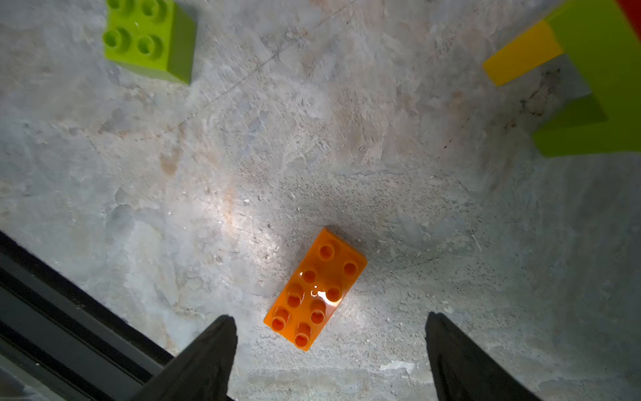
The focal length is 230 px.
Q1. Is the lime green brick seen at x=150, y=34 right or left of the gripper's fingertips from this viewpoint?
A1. left

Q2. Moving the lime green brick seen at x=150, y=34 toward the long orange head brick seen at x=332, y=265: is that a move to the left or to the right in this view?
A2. right

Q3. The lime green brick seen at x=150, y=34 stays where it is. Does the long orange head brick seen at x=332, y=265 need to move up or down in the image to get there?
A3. up

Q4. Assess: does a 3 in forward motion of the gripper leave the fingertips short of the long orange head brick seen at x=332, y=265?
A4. no

